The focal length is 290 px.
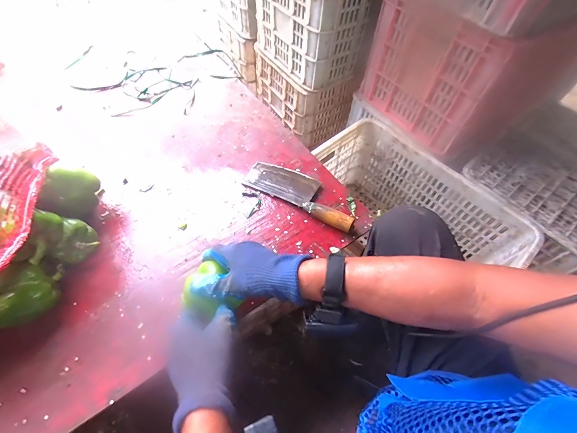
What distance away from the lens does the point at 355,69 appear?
90.9cm

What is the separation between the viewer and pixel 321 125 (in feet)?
3.34

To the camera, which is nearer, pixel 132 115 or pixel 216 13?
pixel 132 115

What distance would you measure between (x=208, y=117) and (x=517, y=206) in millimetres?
765

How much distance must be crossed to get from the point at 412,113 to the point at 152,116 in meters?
0.65

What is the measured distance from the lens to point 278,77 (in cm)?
96.2

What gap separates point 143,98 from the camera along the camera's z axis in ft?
2.43

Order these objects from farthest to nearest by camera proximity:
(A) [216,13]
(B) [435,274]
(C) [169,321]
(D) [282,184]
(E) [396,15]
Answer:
1. (A) [216,13]
2. (E) [396,15]
3. (D) [282,184]
4. (C) [169,321]
5. (B) [435,274]

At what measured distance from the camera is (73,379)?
41.8 cm

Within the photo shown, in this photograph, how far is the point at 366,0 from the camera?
2.338 feet

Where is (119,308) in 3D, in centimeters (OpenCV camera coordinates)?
(-27.4, 14.8, 47.1)

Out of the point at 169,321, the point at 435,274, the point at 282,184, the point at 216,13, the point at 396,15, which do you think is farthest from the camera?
the point at 216,13

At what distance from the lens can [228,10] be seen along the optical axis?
1.01 metres

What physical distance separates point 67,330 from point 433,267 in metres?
0.54

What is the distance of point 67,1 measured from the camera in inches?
46.43

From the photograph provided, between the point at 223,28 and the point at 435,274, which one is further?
the point at 223,28

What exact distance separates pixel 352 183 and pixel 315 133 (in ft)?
0.72

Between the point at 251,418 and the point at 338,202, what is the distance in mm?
535

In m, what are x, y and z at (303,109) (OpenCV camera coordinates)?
(0.048, -0.347, 0.947)

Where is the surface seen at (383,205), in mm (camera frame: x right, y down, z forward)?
(318, -35, 971)

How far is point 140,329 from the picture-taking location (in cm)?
45.5

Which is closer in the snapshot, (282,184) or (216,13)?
(282,184)

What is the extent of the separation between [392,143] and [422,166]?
10.1 centimetres
